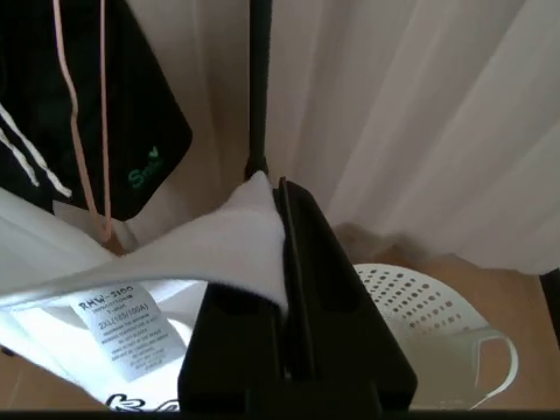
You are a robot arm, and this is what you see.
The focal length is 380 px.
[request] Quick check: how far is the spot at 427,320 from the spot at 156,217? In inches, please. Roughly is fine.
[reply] 34 inches
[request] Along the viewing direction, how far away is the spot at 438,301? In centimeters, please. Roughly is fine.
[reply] 107 centimeters
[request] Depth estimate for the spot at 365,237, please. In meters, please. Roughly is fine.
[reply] 1.27 meters
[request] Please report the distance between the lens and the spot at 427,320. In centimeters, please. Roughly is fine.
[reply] 114 centimeters
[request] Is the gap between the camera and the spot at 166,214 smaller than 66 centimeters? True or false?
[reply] false
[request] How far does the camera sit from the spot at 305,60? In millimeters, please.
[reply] 695 millimeters
